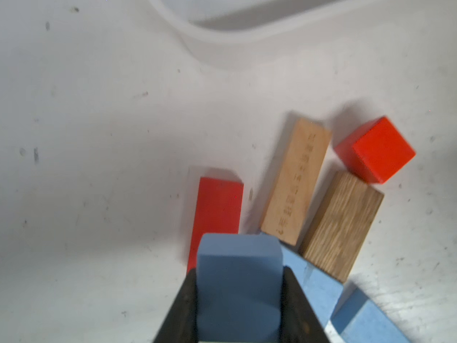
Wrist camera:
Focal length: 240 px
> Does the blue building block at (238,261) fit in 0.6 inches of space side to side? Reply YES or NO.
NO.
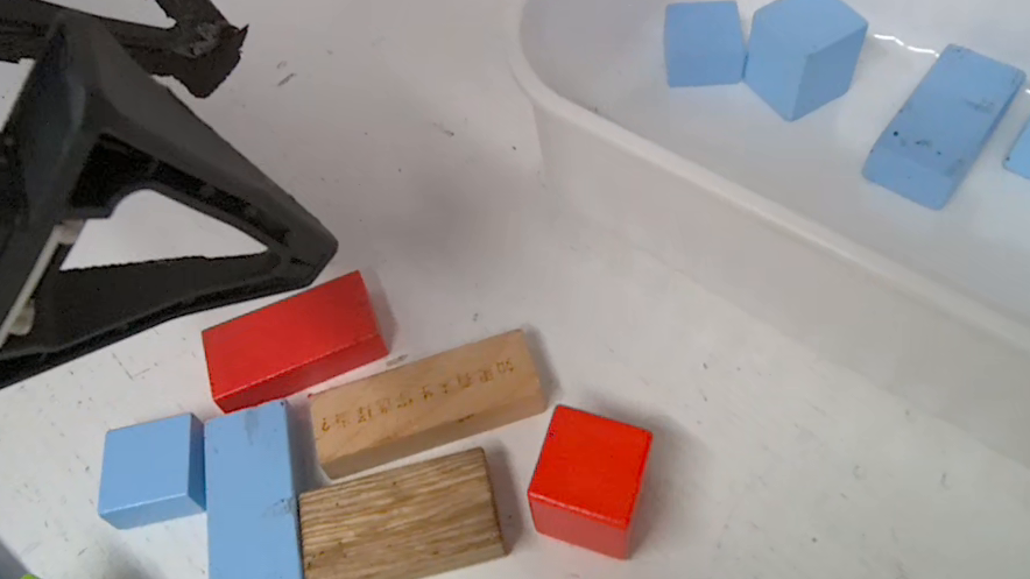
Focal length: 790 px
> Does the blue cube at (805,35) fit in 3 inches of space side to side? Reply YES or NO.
YES.
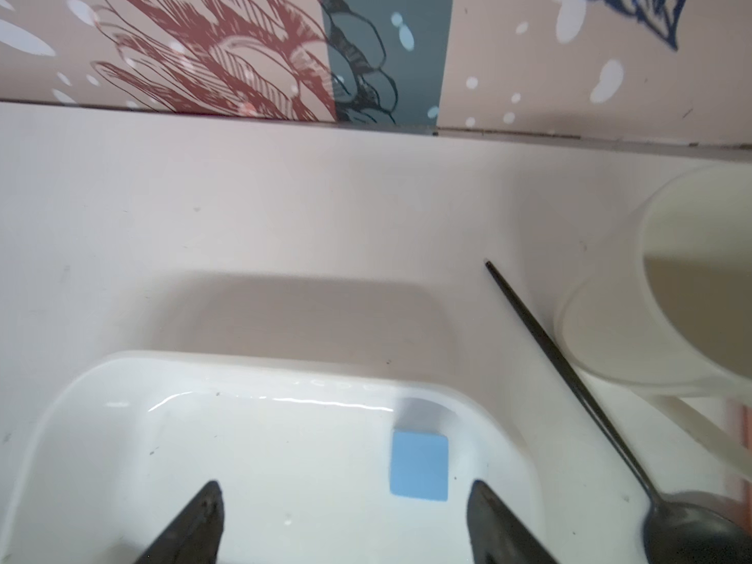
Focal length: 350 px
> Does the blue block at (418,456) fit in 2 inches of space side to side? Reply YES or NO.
YES.
